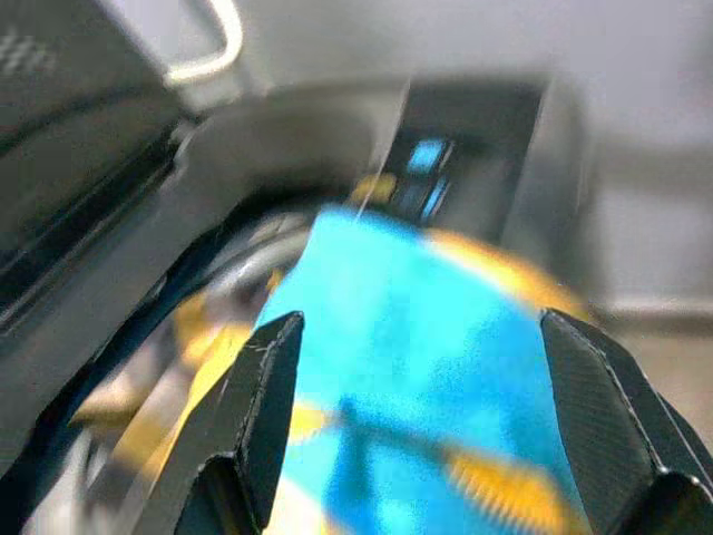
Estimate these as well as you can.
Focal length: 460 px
- far object the spot at (82, 443) vs the blue cloth at pixel (422, 368): the spot at (82, 443)
- dist the spot at (67, 211) to the blue cloth at pixel (422, 368): 39.9 cm
- the spot at (593, 495) camera distance: 8.3 cm
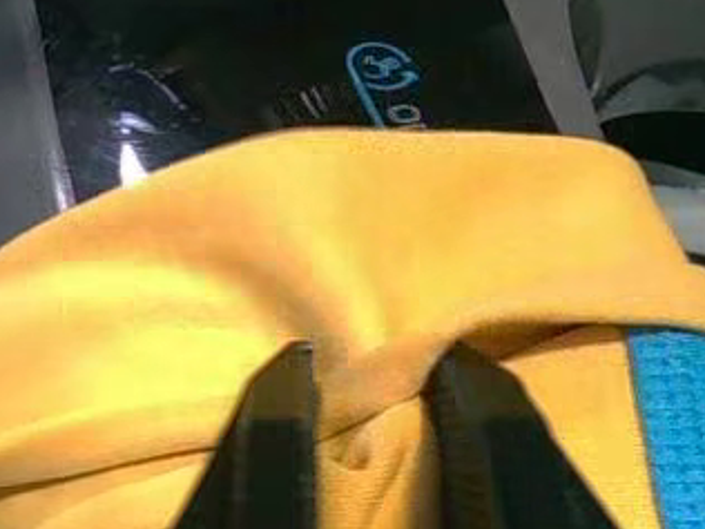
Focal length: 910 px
- dist the yellow fabric at pixel (233, 282) to the spot at (413, 260): 2.4 cm
- the yellow fabric at pixel (233, 282) camera distance: 11.5 cm
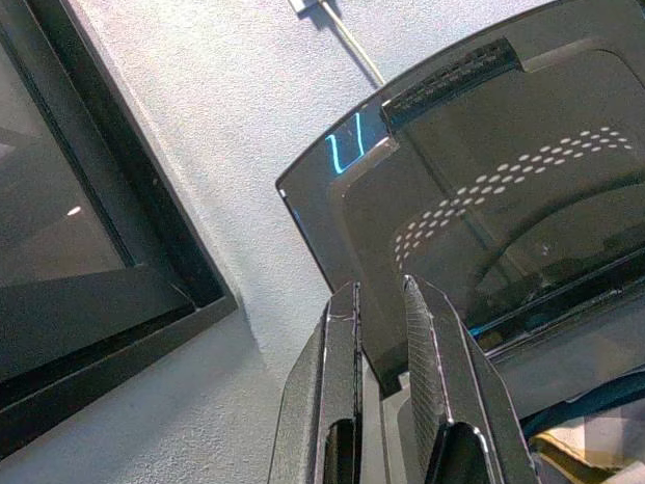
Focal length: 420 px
- dist the spot at (378, 184) to the spot at (548, 163): 18.4 cm
- the spot at (410, 159) camera distance: 45.6 cm
